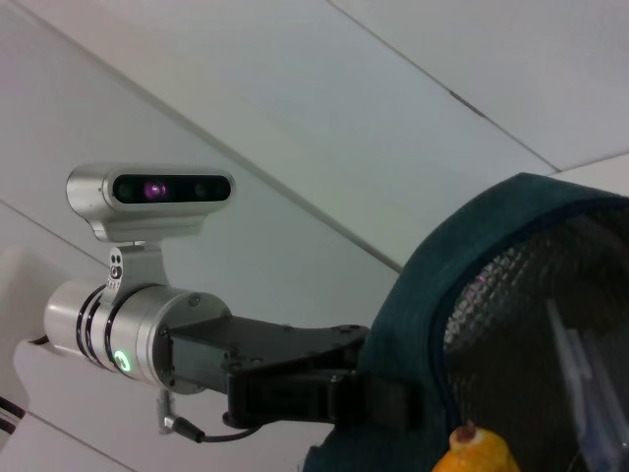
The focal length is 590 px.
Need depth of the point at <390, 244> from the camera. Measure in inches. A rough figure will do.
45 inches
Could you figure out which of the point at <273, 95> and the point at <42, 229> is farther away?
the point at <42, 229>
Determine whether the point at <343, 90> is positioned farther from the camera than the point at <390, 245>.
nope
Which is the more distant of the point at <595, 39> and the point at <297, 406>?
the point at <595, 39>
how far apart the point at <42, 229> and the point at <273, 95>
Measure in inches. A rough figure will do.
26 inches
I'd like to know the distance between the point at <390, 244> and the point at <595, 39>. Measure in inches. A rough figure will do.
29 inches
